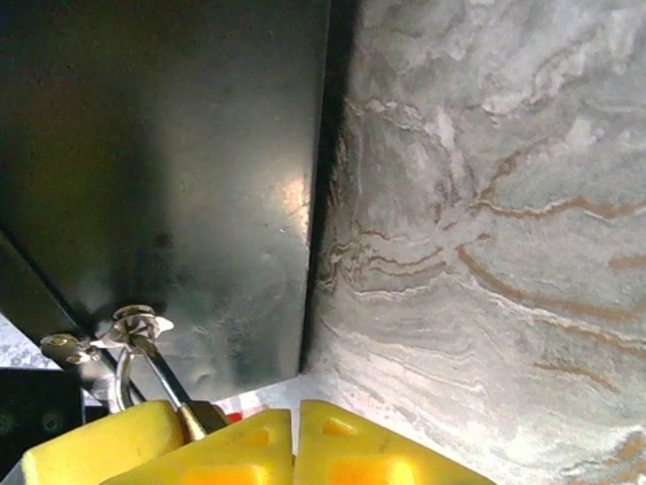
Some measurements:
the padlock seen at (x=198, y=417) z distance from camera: 0.123 m
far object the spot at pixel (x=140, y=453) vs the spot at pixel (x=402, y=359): the spot at pixel (x=402, y=359)
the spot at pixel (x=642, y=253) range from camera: 0.079 m
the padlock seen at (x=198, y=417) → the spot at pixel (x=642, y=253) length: 0.097 m
